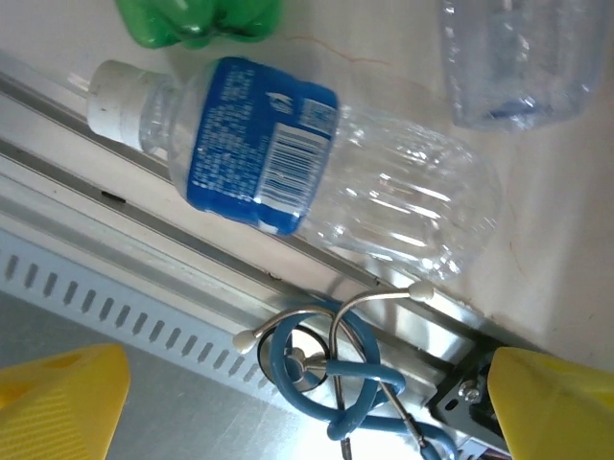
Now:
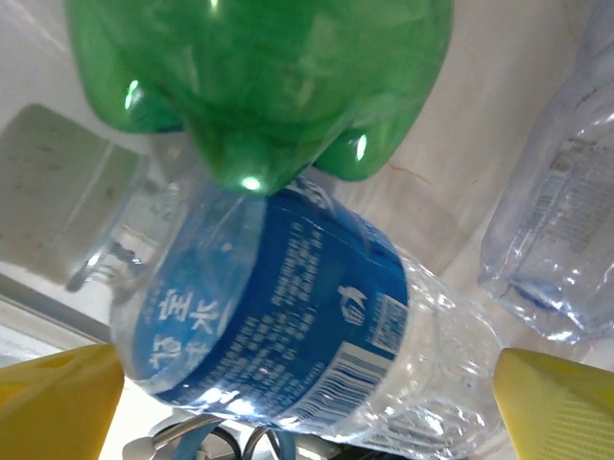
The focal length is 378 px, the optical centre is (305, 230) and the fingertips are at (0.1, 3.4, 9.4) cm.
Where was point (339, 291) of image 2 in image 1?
[267, 94]
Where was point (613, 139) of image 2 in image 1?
out of view
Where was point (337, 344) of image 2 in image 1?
[273, 123]
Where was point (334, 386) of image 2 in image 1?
[283, 156]
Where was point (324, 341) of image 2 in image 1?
[264, 122]
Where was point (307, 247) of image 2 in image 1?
[242, 75]
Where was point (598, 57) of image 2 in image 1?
out of view
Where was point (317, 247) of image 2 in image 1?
[250, 75]
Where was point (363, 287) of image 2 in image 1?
[289, 94]
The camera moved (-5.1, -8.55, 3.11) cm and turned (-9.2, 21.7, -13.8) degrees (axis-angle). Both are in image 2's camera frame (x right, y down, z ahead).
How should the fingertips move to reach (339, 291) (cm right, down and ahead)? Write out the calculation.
Same point in image 1: (267, 94)
Lens distortion: small
With the camera's turn undone = (267, 94) rotated by (9.2, -21.7, 13.8) degrees = (151, -24)
Parallax in y = -24 − 291 = -315 px
Pixels from centre = -24 − 230 = -254 px
Depth = (focal length × move down − pixels from centre × move ahead) / parallax = (378 × (-8.55) − (-254) × 3.11) / (-315) = (-3231.9 − (-789.94)) / (-315) = -2441.96 / (-315) = 7.8 cm
Right of the camera = (x − centre x) × depth / focal length = (339 − 305) × 7.8 / 378 = 0.7 cm
Down from the camera = (y − centre y) × depth / focal length = (291 − 230) × 7.8 / 378 = 1.3 cm
Offset = (right, down, depth) − fingertips = (0.7, 1.3, 7.8) − (0.1, 3.4, 9.4) = (0.6, -2.1, -1.6) cm
Would closing now pinch that exact spot? no
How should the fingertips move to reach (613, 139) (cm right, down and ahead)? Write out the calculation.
Same point in image 1: out of view, so can't triangulate
Estimated depth ≈ 10.0 cm
Right of the camera = (x − centre x) × depth / focal length = (613 − 305) × 10.0 / 378 = 8.1 cm
Down from the camera = (y − centre y) × depth / focal length = (139 − 230) × 10.0 / 378 = -2.4 cm
Offset = (right, down, depth) − fingertips = (8.1, -2.4, 10.0) − (0.1, 3.4, 9.4) = (8.0, -5.8, 0.6) cm
Would closing now pinch that exact spot? no
